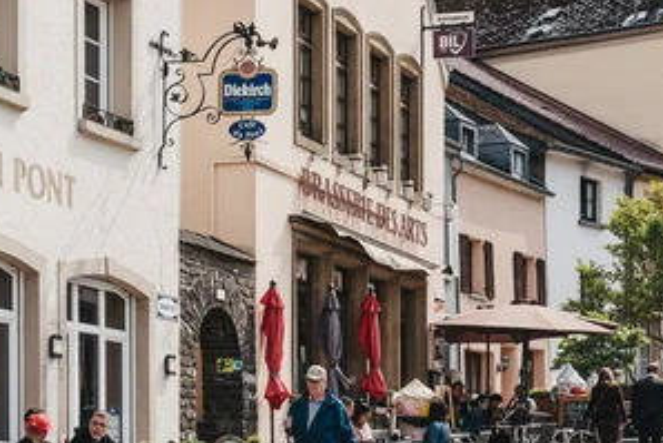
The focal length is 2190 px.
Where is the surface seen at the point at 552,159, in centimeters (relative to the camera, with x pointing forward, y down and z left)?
(4750, -135, -481)

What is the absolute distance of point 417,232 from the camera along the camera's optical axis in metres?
35.4

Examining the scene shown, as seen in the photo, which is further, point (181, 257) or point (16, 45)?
point (181, 257)

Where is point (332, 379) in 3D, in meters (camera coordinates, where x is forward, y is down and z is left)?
(29.18, 2.11, -0.01)

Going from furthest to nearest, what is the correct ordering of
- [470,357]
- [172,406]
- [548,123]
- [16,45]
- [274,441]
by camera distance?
[548,123]
[470,357]
[274,441]
[172,406]
[16,45]

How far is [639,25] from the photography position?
56.1m

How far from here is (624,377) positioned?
4621 cm

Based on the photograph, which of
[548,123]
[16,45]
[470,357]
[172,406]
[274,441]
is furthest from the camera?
[548,123]

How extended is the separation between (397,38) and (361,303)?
463 cm

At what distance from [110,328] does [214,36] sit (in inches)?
257

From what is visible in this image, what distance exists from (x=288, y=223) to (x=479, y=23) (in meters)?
32.4

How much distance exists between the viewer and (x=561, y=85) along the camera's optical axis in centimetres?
5722

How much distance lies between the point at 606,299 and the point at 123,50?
80.2 ft

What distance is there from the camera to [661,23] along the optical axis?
55544mm

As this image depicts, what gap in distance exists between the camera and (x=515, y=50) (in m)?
58.1

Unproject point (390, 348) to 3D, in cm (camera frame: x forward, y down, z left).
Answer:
(3356, 195, -91)

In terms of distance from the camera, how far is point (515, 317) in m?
31.1

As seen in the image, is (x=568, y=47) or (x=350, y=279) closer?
(x=350, y=279)

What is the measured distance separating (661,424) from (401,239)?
22.1 feet

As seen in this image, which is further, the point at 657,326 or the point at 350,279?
the point at 657,326

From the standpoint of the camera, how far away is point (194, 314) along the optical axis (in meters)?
25.4

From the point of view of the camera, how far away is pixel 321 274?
100ft

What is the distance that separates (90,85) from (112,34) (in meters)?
0.84
